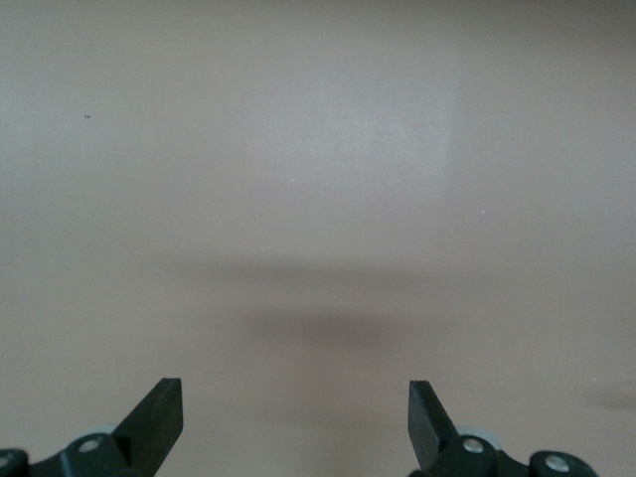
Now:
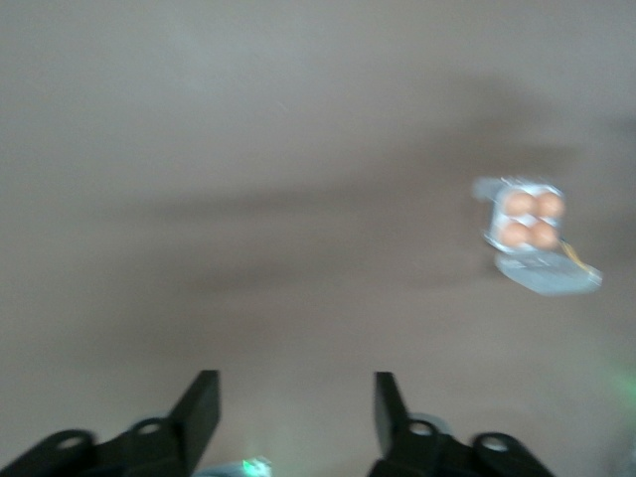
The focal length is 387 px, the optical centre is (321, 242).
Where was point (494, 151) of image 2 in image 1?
out of view
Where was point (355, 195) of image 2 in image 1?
[541, 301]
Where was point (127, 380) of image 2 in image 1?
[294, 439]
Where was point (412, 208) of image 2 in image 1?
[599, 323]
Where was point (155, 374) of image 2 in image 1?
[320, 439]
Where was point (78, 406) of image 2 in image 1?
[247, 454]
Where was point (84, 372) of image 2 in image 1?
[262, 422]
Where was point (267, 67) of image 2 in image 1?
[479, 180]
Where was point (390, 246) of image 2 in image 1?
[569, 358]
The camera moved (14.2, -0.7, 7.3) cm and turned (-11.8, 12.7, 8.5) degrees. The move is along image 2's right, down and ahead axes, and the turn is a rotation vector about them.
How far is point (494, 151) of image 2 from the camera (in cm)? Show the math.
In image 1: out of view, so can't triangulate
Estimated depth ≈ 56.7 cm
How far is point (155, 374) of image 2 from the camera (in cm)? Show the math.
In image 1: (320, 439)
Lens distortion: small
Without the rotation = (320, 439) rotated by (11.8, -12.7, -8.5) degrees = (258, 354)
Parallax in x = 258 − 155 = 103 px
Pixels from centre = 258 − 321 = -63 px
Depth = (focal length × move right − pixels from centre × move ahead) / parallax = (387 × 14.2 − (-63) × 7.3) / 103 = (5495.4 − (-459.9)) / 103 = 5955.3 / 103 = 57.8 cm
